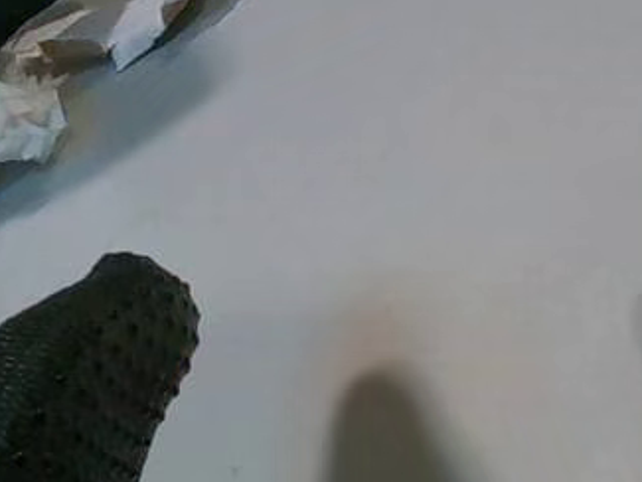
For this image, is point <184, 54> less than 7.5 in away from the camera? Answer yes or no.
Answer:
no
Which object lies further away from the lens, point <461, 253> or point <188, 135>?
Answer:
point <188, 135>
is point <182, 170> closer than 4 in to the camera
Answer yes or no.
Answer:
no
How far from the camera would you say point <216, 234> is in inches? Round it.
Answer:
around 7 in
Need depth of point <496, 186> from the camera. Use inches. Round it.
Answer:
around 6 in
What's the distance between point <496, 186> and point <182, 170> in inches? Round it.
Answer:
around 4 in
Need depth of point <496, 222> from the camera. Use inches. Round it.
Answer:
around 5 in
